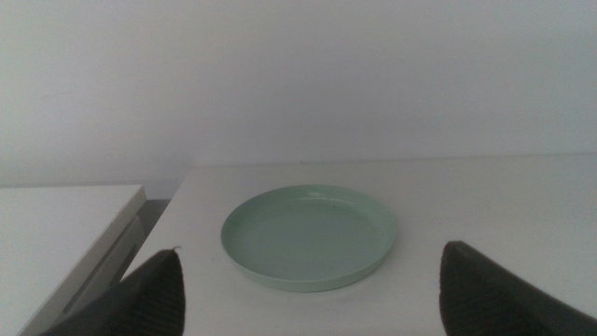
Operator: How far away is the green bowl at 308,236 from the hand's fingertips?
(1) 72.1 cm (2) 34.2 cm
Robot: 2
